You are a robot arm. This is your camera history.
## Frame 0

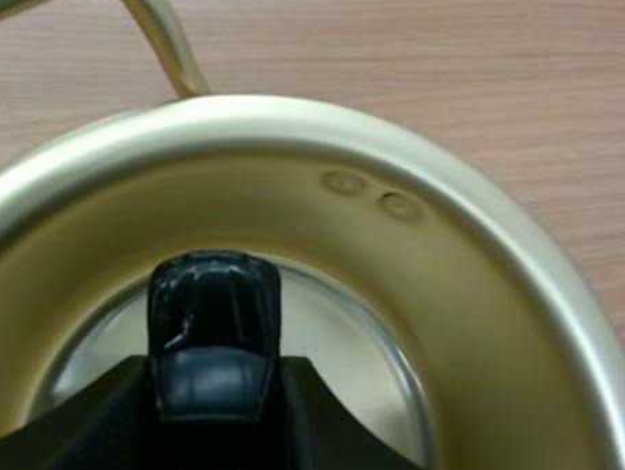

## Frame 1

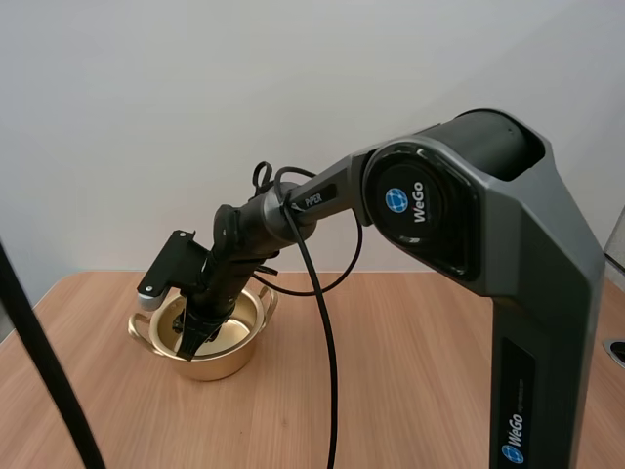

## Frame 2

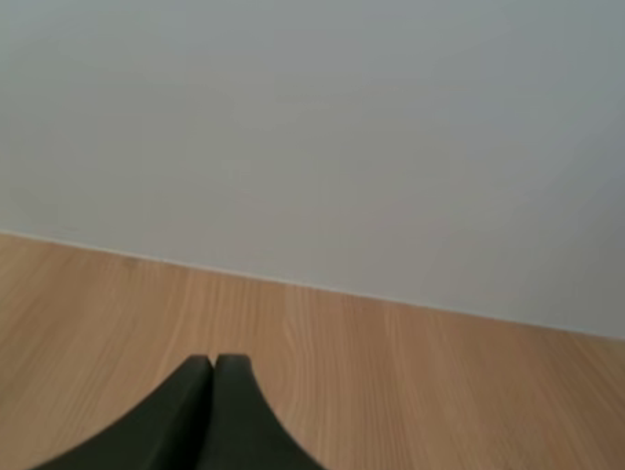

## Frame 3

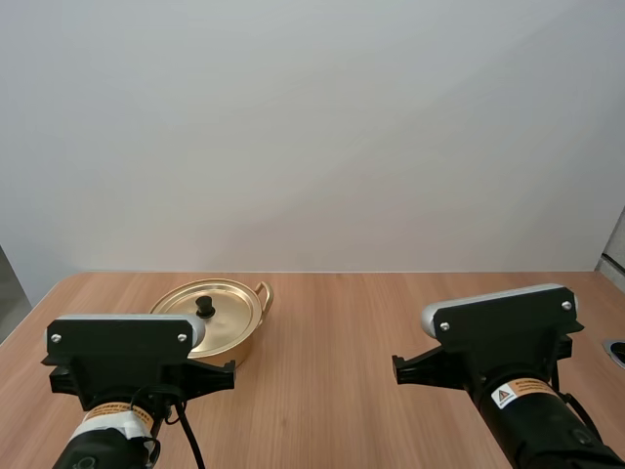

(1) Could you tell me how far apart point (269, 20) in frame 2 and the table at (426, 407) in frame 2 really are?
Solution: 28.2 centimeters.
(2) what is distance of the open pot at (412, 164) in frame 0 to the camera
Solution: 11.7 centimeters.
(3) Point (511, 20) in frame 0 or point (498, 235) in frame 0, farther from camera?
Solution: Point (511, 20) in frame 0.
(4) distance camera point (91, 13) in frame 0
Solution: 18.2 centimeters.
